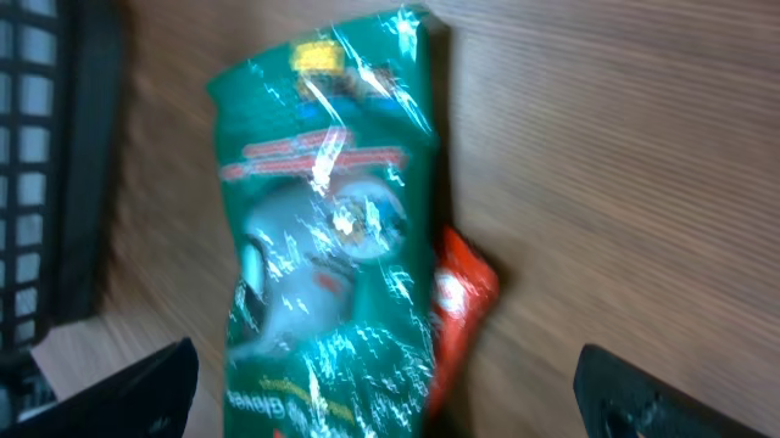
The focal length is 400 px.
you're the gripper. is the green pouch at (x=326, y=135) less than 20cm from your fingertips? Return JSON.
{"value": true}

